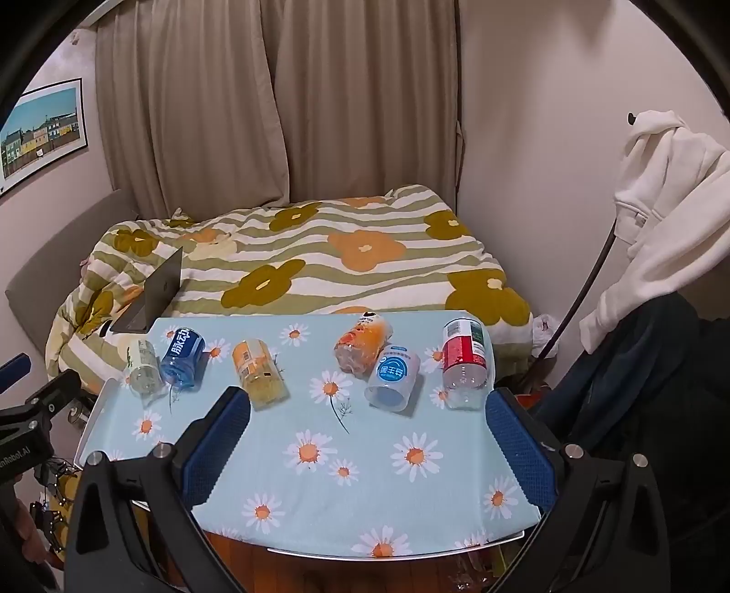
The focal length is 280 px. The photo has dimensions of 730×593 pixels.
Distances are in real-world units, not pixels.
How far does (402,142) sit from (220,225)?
1.125 m

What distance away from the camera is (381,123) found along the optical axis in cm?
133.8

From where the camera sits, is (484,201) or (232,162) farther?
(232,162)

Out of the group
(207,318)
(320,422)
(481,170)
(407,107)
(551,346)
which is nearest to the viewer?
(320,422)

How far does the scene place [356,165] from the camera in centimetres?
146.1

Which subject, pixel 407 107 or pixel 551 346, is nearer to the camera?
pixel 551 346

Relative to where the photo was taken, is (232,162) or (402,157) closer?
(232,162)

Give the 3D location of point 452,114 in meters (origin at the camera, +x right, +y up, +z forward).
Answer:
(0.475, 1.074, 1.203)

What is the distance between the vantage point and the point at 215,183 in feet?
4.506

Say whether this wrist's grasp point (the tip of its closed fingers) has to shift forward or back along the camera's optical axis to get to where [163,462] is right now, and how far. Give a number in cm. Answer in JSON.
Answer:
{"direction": "back", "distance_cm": 7.3}

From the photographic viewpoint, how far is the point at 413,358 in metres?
0.369

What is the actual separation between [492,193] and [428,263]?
54.4 centimetres

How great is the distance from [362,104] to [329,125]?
219 millimetres

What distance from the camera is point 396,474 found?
299 mm

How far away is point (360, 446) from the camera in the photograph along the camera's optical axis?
331 millimetres

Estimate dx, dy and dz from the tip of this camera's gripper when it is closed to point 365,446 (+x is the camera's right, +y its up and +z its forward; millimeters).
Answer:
(-2, -138, 201)

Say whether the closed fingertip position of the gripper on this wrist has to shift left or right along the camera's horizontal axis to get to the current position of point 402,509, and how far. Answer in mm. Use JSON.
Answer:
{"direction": "right", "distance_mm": 41}

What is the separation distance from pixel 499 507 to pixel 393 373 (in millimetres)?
224

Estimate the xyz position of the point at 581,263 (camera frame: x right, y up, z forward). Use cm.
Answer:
(63.0, 13.8, 63.2)

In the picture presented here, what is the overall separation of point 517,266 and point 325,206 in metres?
0.919

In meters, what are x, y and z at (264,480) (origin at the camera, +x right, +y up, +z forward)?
(-0.128, -0.215, 0.290)

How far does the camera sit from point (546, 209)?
0.756 meters

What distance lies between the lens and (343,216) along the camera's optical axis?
122.8cm

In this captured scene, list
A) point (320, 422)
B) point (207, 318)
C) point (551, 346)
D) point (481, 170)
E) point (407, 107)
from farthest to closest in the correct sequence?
point (407, 107)
point (481, 170)
point (551, 346)
point (207, 318)
point (320, 422)

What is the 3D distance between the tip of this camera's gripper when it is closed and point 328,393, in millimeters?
283

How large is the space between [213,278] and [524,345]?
1077 millimetres

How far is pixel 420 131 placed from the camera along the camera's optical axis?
4.493ft
